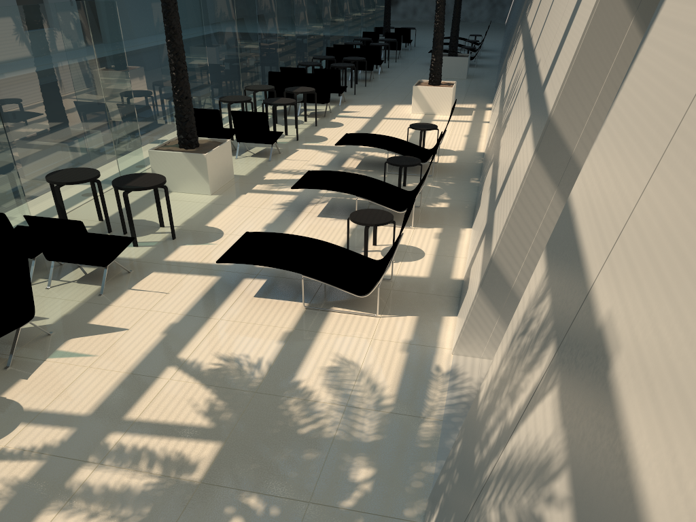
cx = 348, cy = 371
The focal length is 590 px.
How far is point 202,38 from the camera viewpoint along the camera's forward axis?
36.8 feet

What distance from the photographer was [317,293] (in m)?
6.80

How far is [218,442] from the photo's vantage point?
4666 millimetres

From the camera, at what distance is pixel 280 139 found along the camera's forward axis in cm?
1273

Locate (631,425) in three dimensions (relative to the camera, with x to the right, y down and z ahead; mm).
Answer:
(657, 127, 1375)

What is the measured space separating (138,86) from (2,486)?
27.4 ft

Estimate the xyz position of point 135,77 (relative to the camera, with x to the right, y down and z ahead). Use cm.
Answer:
(-361, -500, 1007)

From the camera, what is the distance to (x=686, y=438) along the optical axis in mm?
1125

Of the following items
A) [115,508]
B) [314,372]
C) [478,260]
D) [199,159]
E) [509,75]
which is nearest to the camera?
[115,508]

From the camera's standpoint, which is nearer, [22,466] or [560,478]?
[560,478]

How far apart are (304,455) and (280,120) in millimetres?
11878

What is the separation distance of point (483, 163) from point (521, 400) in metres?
9.59

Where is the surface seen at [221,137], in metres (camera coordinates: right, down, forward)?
(-2.42, -4.49, 11.39)

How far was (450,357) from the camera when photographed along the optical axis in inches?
225

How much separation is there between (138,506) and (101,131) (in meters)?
7.51

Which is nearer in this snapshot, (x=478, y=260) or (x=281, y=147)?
(x=478, y=260)

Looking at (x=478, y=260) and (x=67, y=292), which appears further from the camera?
(x=67, y=292)

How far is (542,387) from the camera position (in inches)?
87.4

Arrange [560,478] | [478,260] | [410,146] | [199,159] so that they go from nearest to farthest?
[560,478] → [478,260] → [199,159] → [410,146]

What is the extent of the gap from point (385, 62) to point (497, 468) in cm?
2381

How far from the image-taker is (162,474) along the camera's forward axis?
4.36m

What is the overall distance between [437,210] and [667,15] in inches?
278

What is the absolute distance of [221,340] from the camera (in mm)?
5932
